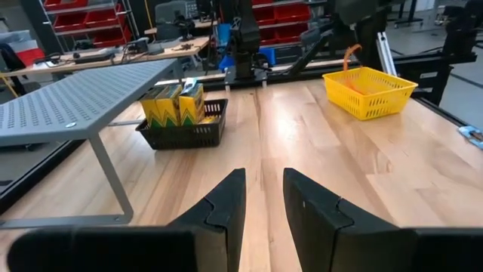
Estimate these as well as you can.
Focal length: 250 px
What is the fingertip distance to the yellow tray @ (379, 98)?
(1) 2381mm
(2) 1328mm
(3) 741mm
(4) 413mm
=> 4
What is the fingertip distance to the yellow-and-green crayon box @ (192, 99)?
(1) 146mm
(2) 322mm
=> 2
